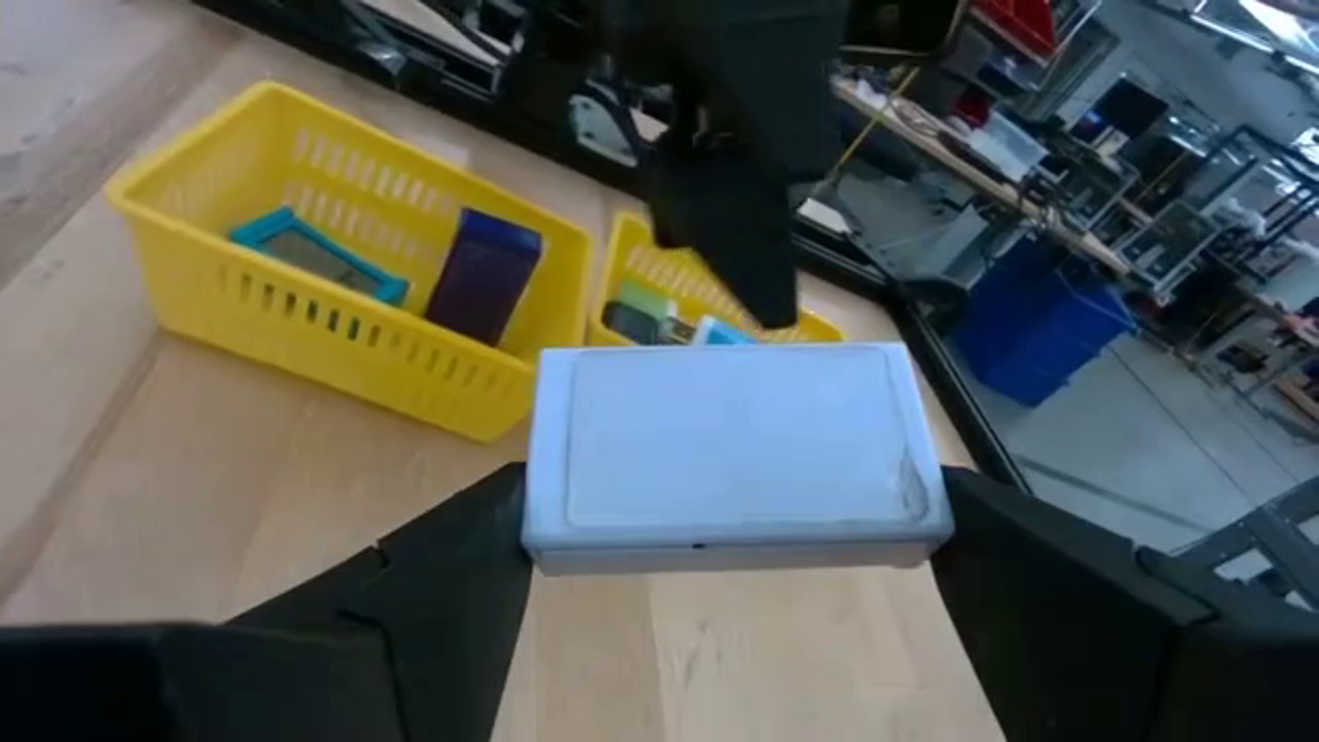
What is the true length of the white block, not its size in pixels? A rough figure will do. It comes to about 6 centimeters.
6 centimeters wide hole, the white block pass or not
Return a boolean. true
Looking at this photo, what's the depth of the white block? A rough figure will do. The camera is 10 centimeters from the white block.
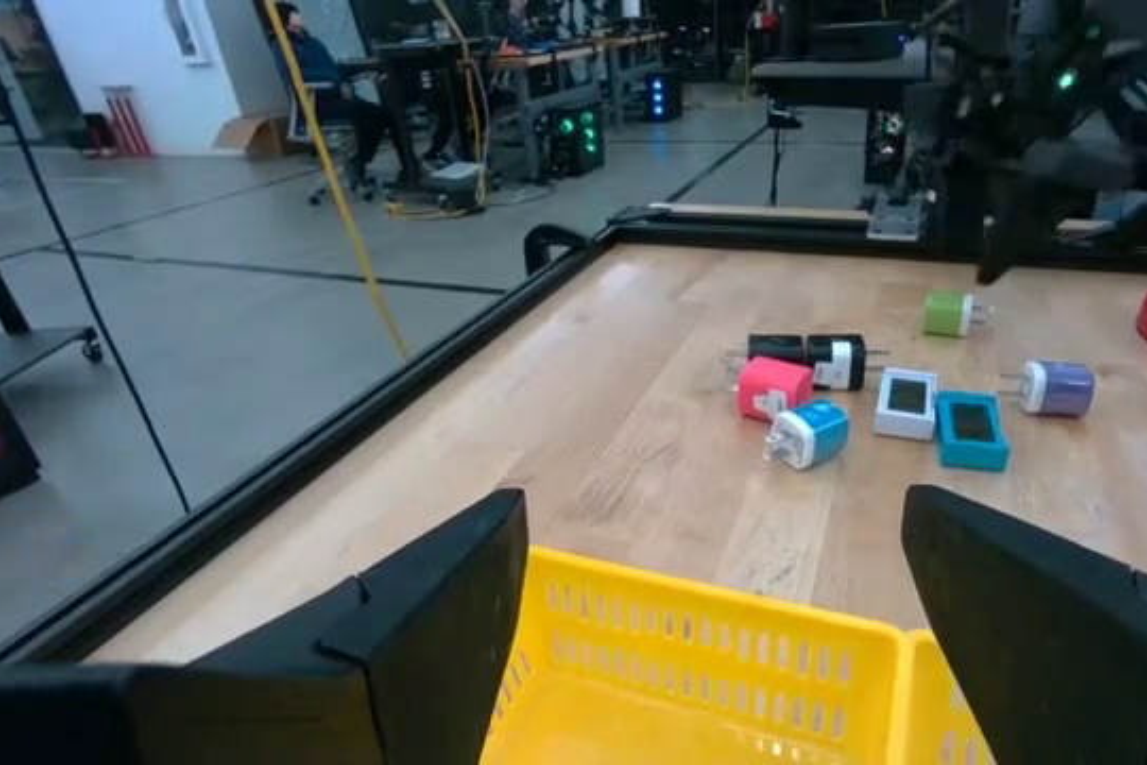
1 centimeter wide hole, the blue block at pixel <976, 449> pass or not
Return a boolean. false
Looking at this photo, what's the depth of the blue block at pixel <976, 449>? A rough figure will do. The camera is 38 centimeters from the blue block at pixel <976, 449>.
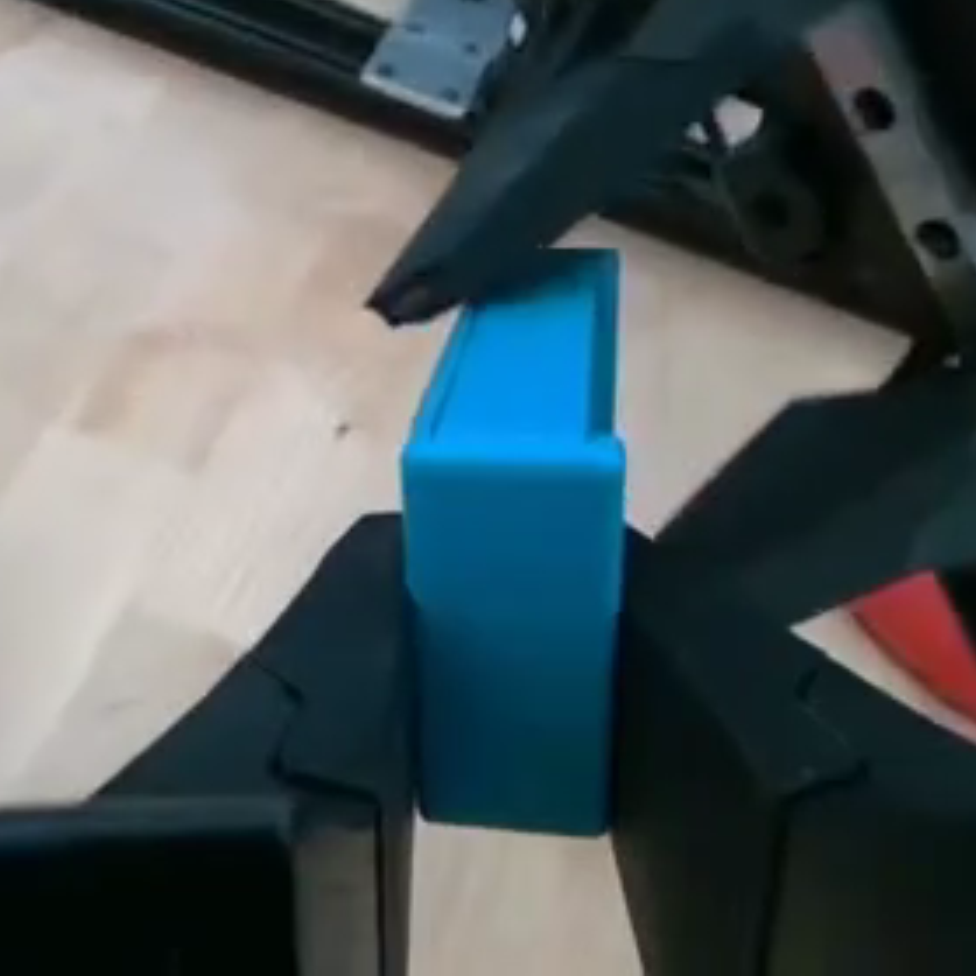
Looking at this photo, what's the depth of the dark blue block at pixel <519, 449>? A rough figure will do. The camera is 8 centimeters from the dark blue block at pixel <519, 449>.
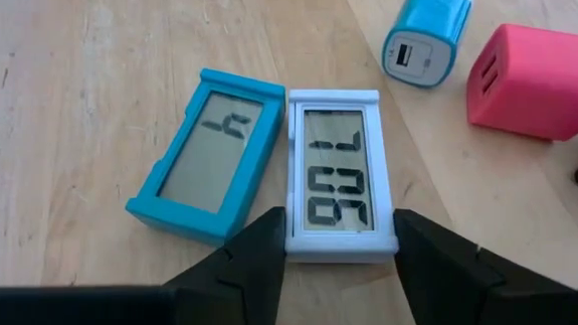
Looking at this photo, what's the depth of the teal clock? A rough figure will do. The camera is 11 centimeters from the teal clock.
